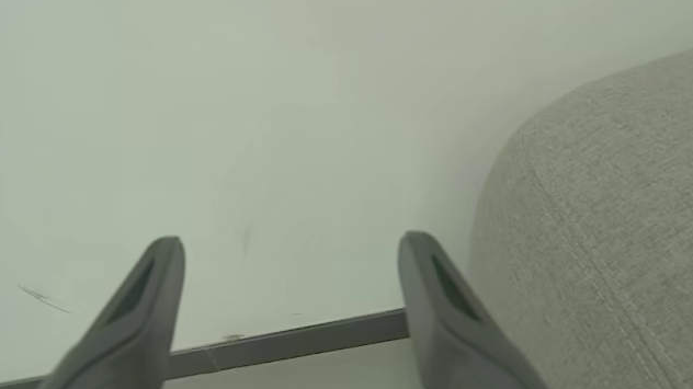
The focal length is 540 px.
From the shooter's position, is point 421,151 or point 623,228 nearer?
point 623,228

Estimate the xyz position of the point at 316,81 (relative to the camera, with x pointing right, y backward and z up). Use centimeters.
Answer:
(-2.5, -45.2, 9.1)

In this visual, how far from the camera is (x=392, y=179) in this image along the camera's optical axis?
0.515m

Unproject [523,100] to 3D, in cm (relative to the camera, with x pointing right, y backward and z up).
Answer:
(14.2, -47.8, 7.6)

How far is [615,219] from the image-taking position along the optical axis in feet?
0.819

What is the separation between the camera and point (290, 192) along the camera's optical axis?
51.5 cm

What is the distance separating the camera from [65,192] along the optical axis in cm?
49.5

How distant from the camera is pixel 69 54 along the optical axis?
0.419m

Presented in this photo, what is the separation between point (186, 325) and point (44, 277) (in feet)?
0.554

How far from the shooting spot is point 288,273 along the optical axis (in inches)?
22.73

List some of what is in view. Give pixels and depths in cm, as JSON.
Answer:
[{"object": "pale wall", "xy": [0, 59], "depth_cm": 41.5}]

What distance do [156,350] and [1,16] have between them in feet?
1.400

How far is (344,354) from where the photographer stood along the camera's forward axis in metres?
0.641

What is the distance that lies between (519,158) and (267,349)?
0.418 meters

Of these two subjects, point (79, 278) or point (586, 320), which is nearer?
point (586, 320)

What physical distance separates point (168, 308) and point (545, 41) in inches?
16.64

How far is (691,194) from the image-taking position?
0.776 feet

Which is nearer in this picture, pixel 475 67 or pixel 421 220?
pixel 475 67
